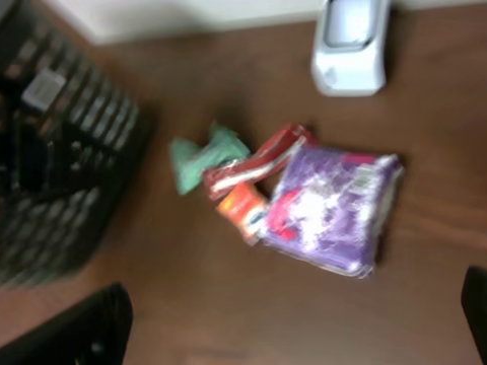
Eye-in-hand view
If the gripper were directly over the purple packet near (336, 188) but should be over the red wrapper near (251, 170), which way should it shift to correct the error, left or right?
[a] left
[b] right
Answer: [a]
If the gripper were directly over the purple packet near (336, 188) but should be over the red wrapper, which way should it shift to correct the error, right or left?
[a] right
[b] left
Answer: [b]
